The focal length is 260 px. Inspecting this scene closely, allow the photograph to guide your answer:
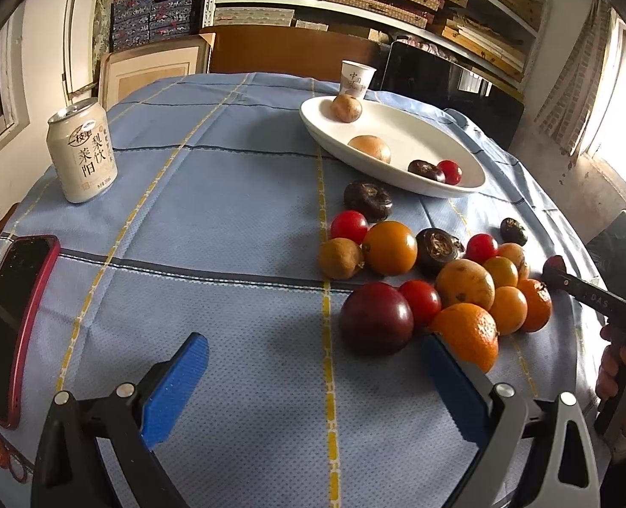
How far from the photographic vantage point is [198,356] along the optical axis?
0.100 m

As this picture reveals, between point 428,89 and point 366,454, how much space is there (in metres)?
1.480

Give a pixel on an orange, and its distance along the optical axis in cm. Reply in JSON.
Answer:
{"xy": [468, 339], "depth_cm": 11.1}

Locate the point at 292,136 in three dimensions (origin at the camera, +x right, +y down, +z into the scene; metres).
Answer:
(-0.026, -0.148, 0.305)

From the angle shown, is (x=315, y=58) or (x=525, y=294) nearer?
(x=525, y=294)

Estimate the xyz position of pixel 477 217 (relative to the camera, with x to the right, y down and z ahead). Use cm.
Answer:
(19.6, -4.5, 26.7)

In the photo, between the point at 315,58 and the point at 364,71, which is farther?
the point at 315,58

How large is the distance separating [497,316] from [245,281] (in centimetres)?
17.3

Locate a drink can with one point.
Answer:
[83,151]

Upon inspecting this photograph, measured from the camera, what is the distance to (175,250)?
0.541 feet

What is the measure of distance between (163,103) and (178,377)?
1.503 ft

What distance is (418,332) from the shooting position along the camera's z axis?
0.150 metres

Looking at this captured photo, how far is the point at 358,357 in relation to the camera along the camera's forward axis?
13.7 cm

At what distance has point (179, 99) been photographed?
36.6cm

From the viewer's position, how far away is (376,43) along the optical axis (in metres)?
0.976

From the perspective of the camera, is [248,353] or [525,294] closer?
[248,353]

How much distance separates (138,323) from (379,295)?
0.449 ft

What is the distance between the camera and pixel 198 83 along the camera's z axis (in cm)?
44.4

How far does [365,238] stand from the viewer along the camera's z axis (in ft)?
0.558

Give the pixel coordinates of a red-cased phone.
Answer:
(12, 322)

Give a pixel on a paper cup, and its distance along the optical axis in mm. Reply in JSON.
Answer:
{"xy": [356, 78], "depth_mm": 443}
